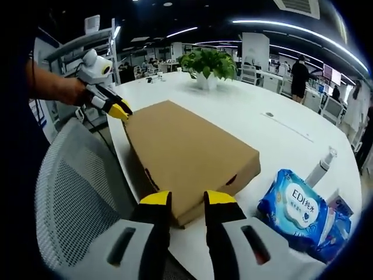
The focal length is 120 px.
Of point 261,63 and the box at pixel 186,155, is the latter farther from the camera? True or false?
False
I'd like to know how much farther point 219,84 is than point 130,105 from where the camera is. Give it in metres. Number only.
0.30
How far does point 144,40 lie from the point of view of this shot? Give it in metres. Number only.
4.68
